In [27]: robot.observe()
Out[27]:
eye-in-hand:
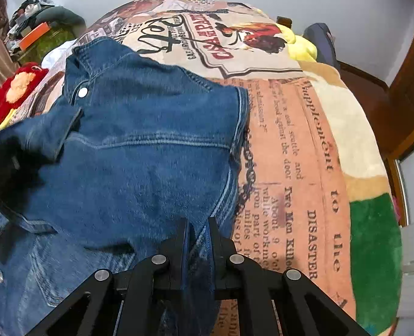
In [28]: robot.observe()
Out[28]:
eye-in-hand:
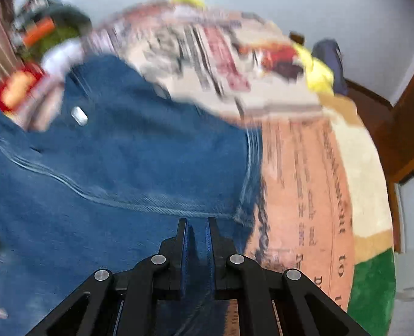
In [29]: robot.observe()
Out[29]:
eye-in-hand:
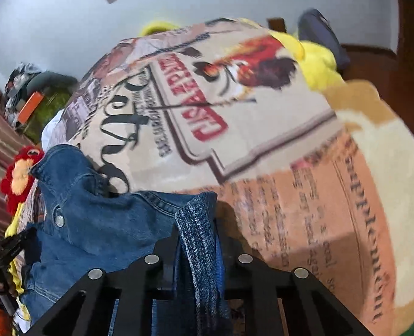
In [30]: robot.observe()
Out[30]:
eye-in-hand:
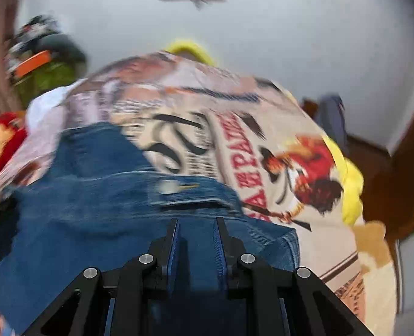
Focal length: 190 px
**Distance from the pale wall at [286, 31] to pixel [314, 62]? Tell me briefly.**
I get 29.6 centimetres.

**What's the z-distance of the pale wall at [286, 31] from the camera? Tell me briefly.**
The pale wall at [286, 31] sits about 88.2 centimetres away.

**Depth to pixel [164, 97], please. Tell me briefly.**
The depth is 39.8 centimetres.

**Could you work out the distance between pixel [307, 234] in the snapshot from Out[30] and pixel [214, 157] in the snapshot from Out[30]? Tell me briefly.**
Estimated: 15.9 centimetres.

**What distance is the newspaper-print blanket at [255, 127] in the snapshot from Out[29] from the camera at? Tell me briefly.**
Maybe 18.2 centimetres.

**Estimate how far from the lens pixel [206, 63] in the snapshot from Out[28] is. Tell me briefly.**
27.7 centimetres from the camera.

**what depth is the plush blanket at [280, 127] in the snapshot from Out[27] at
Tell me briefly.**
The camera is 20.3 centimetres from the plush blanket at [280, 127] in the snapshot from Out[27].

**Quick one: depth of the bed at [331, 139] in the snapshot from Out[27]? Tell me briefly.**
Approximately 18.9 centimetres.

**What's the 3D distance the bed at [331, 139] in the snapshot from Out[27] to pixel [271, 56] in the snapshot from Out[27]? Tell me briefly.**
Best guess: 20.1 centimetres.

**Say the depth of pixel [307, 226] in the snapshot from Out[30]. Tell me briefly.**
Its depth is about 20.8 centimetres.

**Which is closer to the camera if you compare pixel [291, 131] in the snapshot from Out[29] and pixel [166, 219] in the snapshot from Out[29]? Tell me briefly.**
Pixel [166, 219] in the snapshot from Out[29], by the look of it.

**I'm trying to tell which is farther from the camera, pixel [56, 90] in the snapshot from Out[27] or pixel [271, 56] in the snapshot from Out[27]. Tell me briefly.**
Pixel [56, 90] in the snapshot from Out[27].

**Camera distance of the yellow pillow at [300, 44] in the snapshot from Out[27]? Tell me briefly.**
Estimated at 32.4 centimetres.

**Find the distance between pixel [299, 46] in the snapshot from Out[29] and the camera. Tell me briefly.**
Depth: 24.3 centimetres.

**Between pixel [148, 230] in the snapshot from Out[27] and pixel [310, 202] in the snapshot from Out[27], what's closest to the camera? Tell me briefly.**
Pixel [148, 230] in the snapshot from Out[27] is closer to the camera.

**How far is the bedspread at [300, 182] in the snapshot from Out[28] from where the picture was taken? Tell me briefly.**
Somewhere near 18.6 centimetres.

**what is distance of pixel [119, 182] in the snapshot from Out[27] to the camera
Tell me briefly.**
Around 14.5 centimetres.

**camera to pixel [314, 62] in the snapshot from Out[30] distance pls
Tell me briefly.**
Close to 98.7 centimetres.

